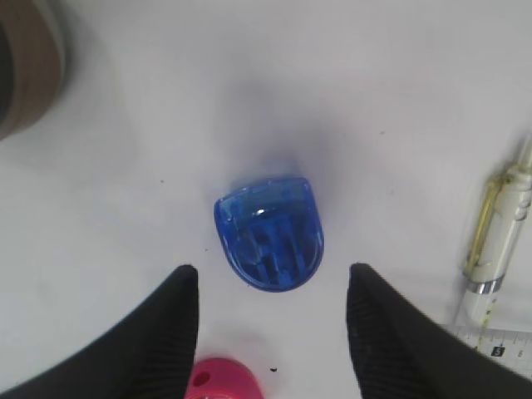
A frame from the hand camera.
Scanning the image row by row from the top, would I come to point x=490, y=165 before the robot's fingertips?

yep

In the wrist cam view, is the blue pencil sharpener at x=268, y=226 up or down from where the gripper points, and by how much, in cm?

0.8 centimeters up

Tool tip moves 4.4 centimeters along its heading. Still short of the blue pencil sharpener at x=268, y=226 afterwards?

nope

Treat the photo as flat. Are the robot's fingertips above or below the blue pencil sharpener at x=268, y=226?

below

